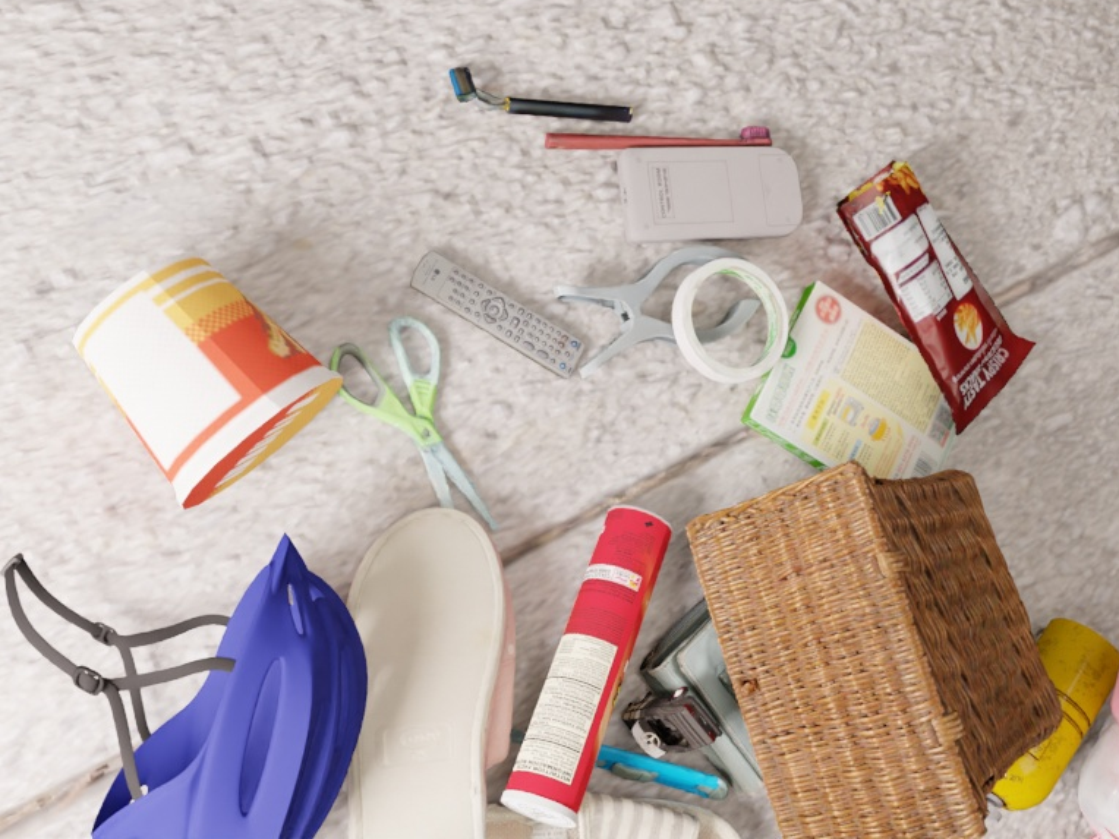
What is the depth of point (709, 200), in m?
1.057
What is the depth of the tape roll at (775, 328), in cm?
102.4
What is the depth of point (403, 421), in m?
0.930
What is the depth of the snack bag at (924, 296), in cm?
110.0
